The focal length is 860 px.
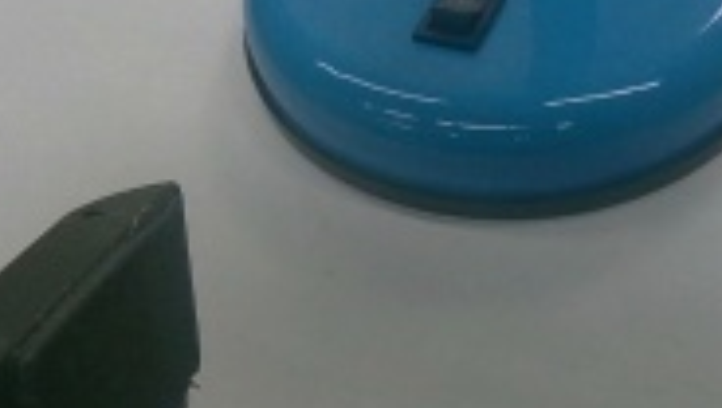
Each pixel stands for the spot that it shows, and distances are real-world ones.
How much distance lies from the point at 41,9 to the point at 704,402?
0.704 feet

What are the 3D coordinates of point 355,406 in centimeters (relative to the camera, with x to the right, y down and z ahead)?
(-0.1, 4.0, 17.0)

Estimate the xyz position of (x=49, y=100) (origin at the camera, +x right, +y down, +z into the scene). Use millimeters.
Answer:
(-83, -28, 241)

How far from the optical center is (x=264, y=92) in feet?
0.723

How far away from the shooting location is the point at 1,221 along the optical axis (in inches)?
8.53

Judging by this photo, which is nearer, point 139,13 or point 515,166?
point 515,166

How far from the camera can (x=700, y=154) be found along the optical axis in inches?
7.43

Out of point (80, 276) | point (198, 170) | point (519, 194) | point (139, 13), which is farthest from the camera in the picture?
point (139, 13)

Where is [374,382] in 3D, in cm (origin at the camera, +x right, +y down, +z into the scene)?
(0.3, 3.6, 17.3)

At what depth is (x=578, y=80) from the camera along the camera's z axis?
182 millimetres

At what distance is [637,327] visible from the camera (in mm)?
170

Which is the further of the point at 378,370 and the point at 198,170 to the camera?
the point at 198,170

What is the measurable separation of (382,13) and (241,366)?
88 millimetres

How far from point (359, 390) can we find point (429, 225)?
0.043 m

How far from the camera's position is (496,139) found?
0.599 ft

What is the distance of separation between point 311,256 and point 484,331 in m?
0.044

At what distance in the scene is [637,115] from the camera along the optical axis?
0.589 ft

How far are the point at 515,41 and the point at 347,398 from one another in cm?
8.7

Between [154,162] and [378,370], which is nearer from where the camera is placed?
[378,370]

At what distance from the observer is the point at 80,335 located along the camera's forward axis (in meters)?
0.077

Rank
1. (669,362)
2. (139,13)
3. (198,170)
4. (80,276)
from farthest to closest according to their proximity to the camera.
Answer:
(139,13) > (198,170) > (669,362) > (80,276)

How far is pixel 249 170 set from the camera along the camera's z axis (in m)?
0.213

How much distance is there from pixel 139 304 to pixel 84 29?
0.189m
